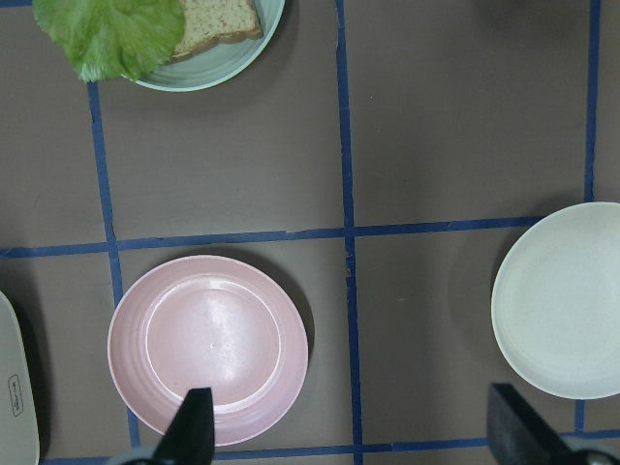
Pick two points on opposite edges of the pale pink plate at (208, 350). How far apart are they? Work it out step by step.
Real span ~ 20.4 cm
Opposite edges: (110, 326), (306, 371)
Span in pixels = sqrt((306 - 110)**2 + (371 - 326)**2) = 201 px
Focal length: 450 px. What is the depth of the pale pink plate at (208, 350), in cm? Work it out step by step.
Distance from the camera = focal length * real span / span in pixels = 450 * 20.4 / 201 = 45.7 cm
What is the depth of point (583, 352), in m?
0.472
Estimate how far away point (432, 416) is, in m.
0.490
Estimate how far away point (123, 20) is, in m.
0.399
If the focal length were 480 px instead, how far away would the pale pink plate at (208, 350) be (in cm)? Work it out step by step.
Distance from the camera = focal length * real span / span in pixels = 480 * 20.4 / 201 = 48.7 cm
